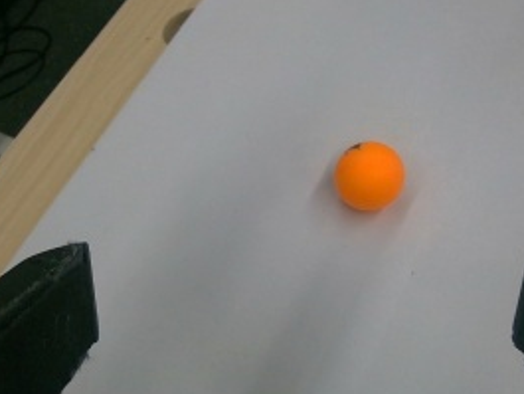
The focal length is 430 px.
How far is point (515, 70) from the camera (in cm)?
28.9
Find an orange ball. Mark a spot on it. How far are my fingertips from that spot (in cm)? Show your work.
Where the fingertips would meet: pixel (303, 258), depth ≈ 11.4 cm
Orange ball: pixel (370, 173), depth ≈ 23.7 cm
Forward = object depth − fingertip depth = 23.7 − 11.4 = 12.3 cm
Right of the fingertips ≈ 4.8 cm
Down from the fingertips ≈ -3.9 cm
Total distance = √(forward² + right² + down²) = √(12.3² + 4.8² + (-3.9)²) = 13.8 cm
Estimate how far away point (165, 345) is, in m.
0.258
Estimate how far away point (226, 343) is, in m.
0.252
